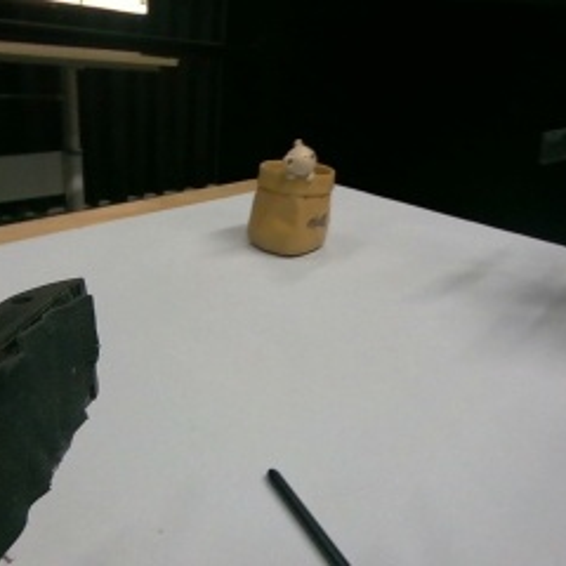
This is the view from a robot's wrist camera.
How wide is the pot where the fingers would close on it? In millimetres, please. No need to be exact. 72
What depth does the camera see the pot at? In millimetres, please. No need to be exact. 476
